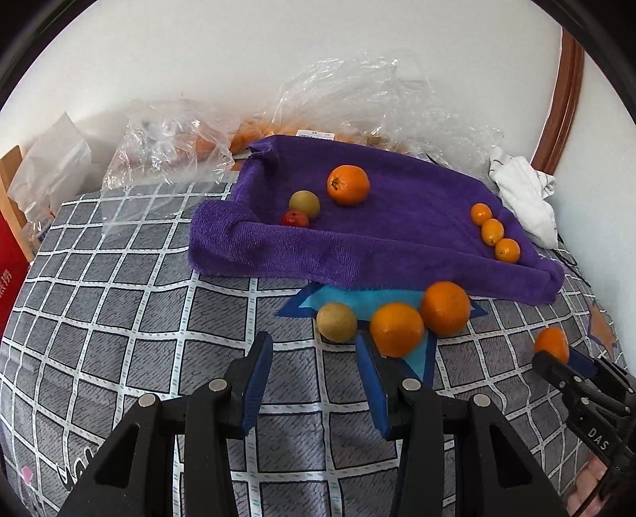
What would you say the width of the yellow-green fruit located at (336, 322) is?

around 24 millimetres

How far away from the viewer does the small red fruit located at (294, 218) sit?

around 188 millimetres

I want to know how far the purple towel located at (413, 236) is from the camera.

around 223 millimetres

